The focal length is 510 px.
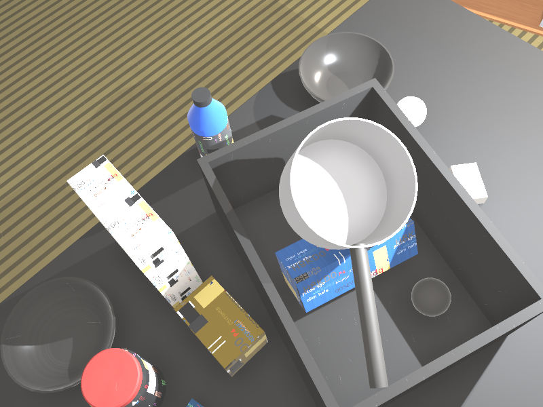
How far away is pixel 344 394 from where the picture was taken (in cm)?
72.9

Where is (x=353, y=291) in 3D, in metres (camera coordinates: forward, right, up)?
(0.798, 0.129, -0.138)

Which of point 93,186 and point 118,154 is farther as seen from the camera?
point 118,154

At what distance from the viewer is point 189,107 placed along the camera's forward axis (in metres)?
1.928

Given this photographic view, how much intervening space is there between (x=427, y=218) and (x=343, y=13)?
5.028 feet

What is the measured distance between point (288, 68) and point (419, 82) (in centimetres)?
25.6

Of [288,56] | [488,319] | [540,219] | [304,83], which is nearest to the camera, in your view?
[488,319]

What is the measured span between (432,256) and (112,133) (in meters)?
1.419

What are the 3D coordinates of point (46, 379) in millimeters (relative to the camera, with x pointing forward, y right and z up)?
(750, -332, -260)

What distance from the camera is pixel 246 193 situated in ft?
2.803

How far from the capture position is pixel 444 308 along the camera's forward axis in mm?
736

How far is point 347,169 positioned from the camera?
0.745 metres

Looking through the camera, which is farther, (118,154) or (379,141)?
(118,154)

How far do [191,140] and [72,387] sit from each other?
1.209 meters

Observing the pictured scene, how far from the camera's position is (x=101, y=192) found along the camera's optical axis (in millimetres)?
658

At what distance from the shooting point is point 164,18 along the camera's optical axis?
84.87 inches

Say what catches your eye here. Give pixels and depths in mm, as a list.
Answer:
- ball [413,109]: 887 mm
- box [470,180]: 849 mm
- bowl [343,64]: 1005 mm

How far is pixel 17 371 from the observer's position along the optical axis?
29.15 inches
